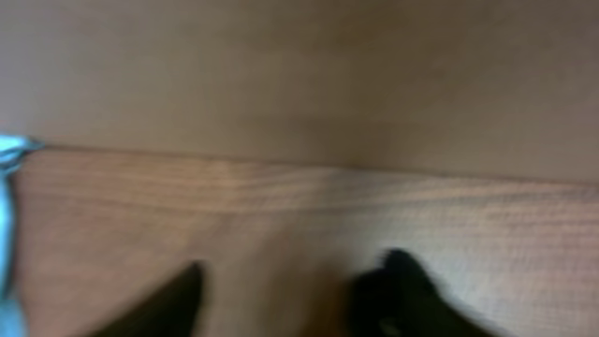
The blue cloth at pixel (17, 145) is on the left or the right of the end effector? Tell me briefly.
The blue cloth? left.
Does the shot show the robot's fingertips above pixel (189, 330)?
Yes.
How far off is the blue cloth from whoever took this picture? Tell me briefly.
About 276 millimetres from the camera.
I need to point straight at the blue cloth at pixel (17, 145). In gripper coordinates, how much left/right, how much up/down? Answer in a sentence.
The gripper should go 260 millimetres left and 30 millimetres down.
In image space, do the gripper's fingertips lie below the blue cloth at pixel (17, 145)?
Yes.
